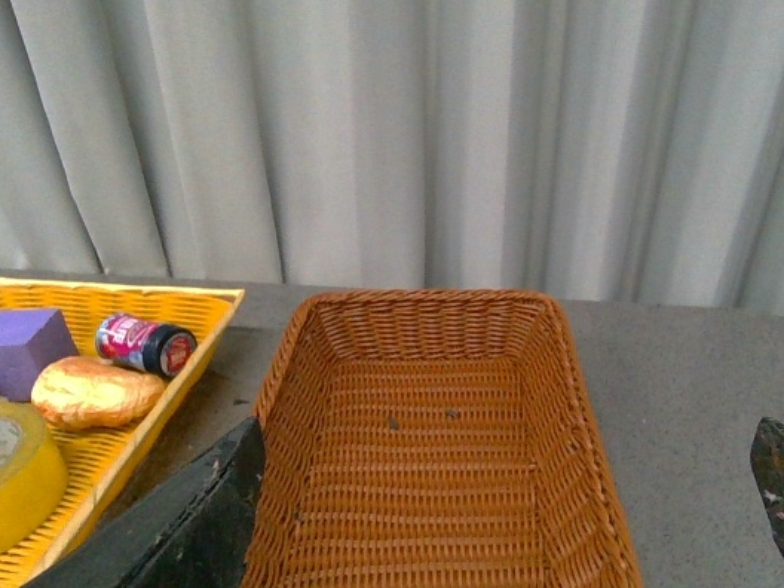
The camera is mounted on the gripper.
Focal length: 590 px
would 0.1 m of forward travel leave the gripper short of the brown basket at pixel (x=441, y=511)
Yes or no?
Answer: Yes.
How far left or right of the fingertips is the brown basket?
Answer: Left: 0.013 m.
